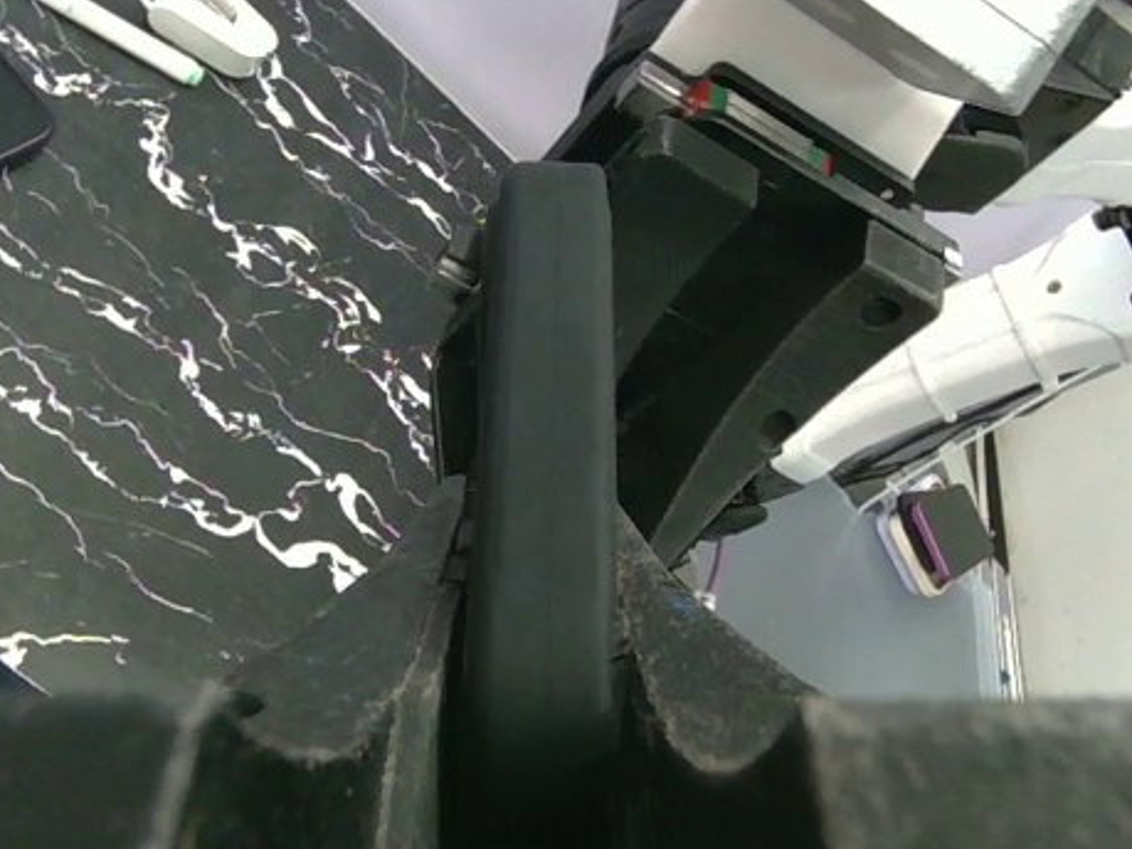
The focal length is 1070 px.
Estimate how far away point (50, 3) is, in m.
0.543
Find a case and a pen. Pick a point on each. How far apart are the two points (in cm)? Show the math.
Case: pixel (543, 386), depth ≈ 9.7 cm
Pen: pixel (87, 13), depth ≈ 55.3 cm
Difference across the image ≈ 30.3 cm
Depth difference = 55.3 - 9.7 = 45.6 cm
Distance = sqrt(difference across the image^2 + depth difference^2) = sqrt(30.3^2 + 45.6^2) = 54.7 cm
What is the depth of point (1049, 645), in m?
2.752
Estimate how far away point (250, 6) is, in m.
0.660
